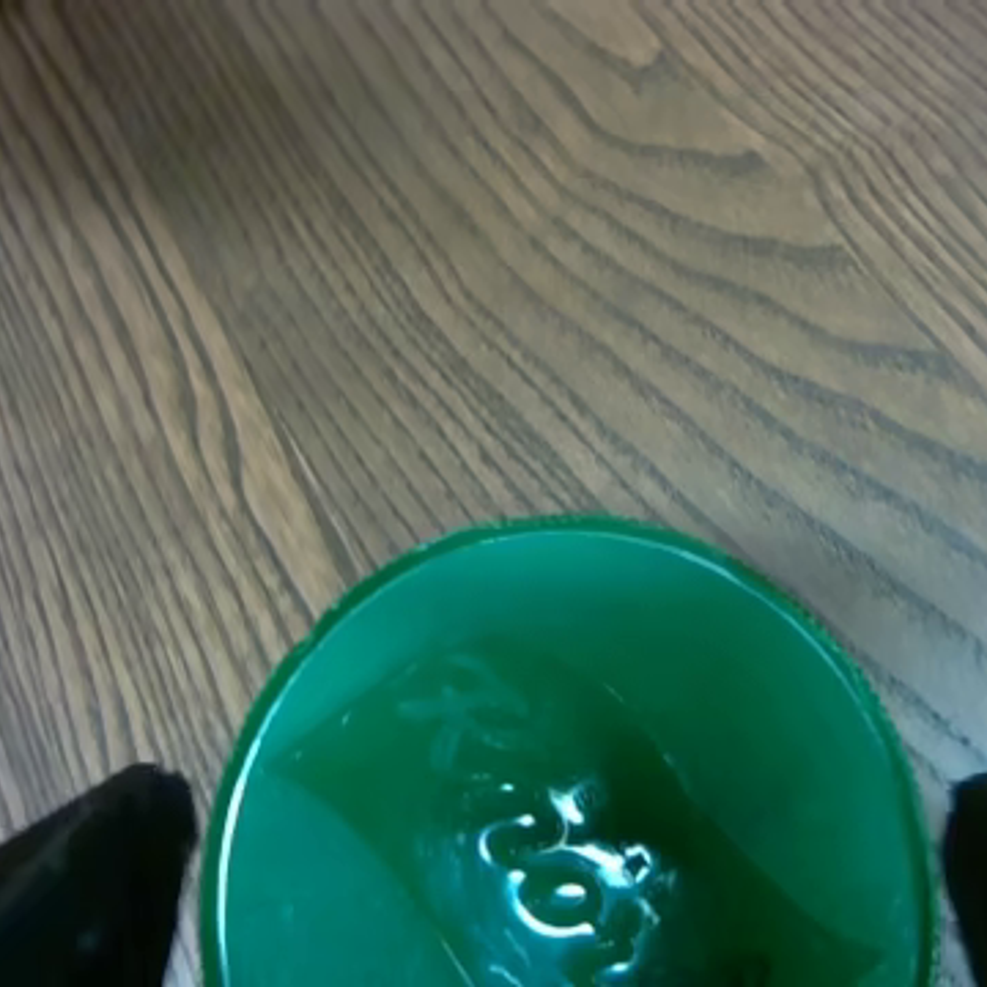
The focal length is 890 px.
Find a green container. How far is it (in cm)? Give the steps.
Location: (568, 785)
Opposite edges: (234, 752), (900, 752)
Apparent size = 900 - 234 = 666 px
Real size ~ 6.0 cm
Depth = focal length * real size / apparent size = 890 * 6.0 / 666 = 8.0 cm
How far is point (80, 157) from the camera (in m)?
0.226
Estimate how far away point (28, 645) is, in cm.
18.5
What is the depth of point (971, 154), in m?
0.188
